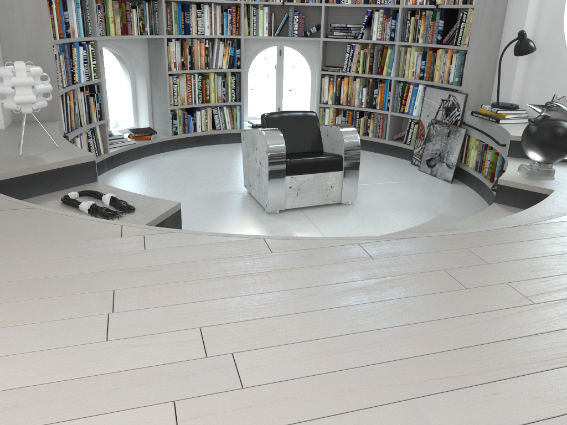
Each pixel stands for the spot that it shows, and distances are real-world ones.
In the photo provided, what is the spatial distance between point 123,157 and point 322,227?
8.21 ft

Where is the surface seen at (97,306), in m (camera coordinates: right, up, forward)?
(-0.54, -0.32, 1.44)

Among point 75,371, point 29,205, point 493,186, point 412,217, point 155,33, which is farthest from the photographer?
point 155,33

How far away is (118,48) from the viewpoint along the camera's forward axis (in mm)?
5416

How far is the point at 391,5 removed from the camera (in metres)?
5.32

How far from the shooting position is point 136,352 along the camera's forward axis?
125 cm

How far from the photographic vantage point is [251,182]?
14.0 ft

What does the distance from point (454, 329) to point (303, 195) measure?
2.68 metres

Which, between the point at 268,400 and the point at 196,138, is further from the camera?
the point at 196,138

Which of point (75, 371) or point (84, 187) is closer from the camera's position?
point (75, 371)

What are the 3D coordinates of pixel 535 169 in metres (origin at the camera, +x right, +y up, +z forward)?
(1.72, 0.20, 3.34)

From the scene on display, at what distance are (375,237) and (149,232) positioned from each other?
896 mm

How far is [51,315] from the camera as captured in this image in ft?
4.57

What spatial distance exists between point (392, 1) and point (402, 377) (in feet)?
16.2

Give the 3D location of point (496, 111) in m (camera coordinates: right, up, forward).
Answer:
(1.85, 0.75, 4.26)

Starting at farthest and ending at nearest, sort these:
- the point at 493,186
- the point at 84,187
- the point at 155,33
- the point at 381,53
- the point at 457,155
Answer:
the point at 381,53
the point at 155,33
the point at 457,155
the point at 493,186
the point at 84,187

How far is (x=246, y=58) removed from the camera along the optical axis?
616 cm

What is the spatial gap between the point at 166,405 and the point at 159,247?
0.80 meters

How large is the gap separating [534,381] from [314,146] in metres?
3.32

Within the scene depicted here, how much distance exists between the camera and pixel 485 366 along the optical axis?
1.24 metres

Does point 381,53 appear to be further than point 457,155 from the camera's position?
Yes

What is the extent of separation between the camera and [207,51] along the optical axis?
566 cm

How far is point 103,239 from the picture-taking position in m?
1.86
